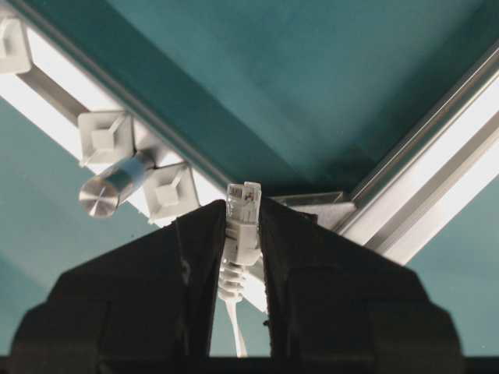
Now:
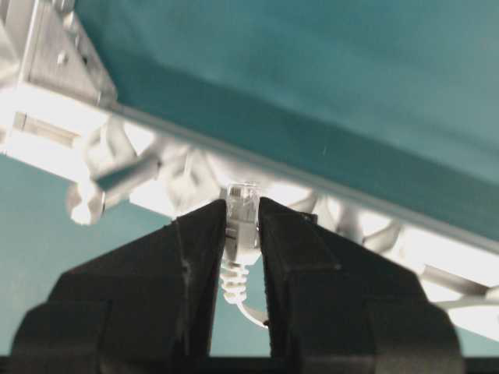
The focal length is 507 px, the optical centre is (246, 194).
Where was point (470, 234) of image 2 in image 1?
[104, 76]
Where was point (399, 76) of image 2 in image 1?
out of view
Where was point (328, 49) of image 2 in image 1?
out of view
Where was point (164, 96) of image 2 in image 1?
out of view
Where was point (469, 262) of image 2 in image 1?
[72, 84]
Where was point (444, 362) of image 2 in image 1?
on the gripper
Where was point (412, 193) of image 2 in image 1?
[75, 26]
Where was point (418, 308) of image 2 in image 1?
on the gripper
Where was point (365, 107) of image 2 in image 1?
out of view
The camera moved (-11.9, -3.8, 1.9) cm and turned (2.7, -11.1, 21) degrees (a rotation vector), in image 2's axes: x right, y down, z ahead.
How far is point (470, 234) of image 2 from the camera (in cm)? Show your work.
Same point in image 1: (104, 76)
Lens distortion: small
With the camera's turn undone = (104, 76) rotated by (-2.7, 11.1, -21) degrees = (178, 143)
Parallax in x = 178 − 470 = -292 px
Pixels from centre = 178 − 246 = -68 px
Depth = (focal length × move right − pixels from centre × move ahead) / parallax = (507 × (-11.9) − (-68) × 1.9) / (-292) = (-6033.3 − (-129.2)) / (-292) = -5904.1 / (-292) = 20.2 cm
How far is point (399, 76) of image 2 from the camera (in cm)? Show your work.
Same point in image 1: out of view, so can't triangulate
Estimated depth ≈ 20.4 cm
